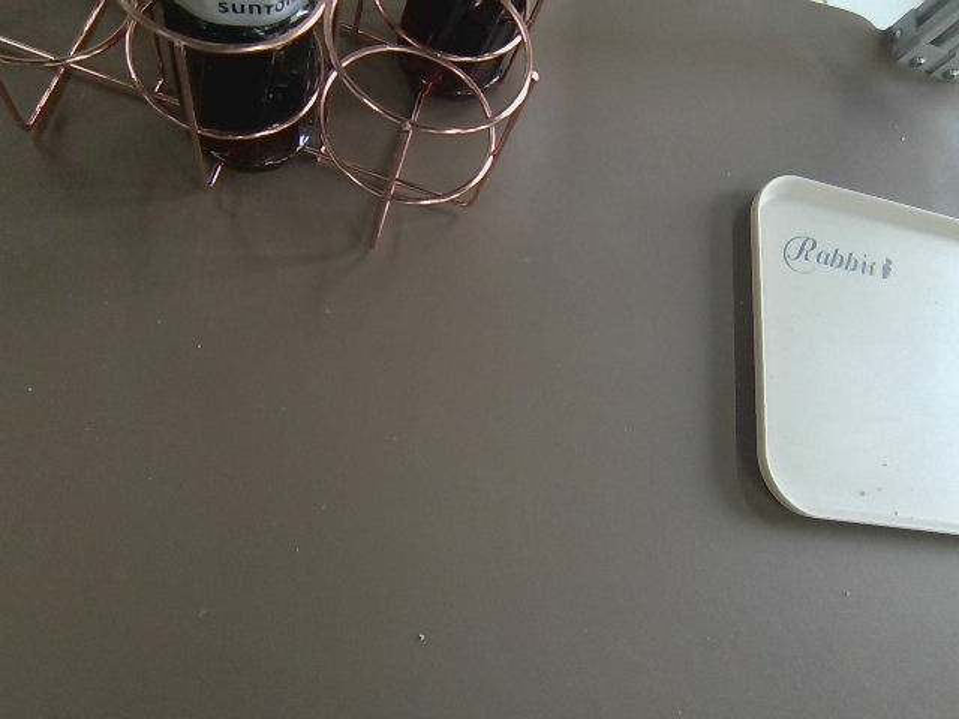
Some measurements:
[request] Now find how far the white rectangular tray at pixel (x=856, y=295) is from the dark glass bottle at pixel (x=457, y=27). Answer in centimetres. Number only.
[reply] 30.8
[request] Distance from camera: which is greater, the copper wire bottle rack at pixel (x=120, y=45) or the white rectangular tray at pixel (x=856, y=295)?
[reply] white rectangular tray
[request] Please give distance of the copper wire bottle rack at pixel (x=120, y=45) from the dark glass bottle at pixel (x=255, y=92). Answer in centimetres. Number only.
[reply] 12.1
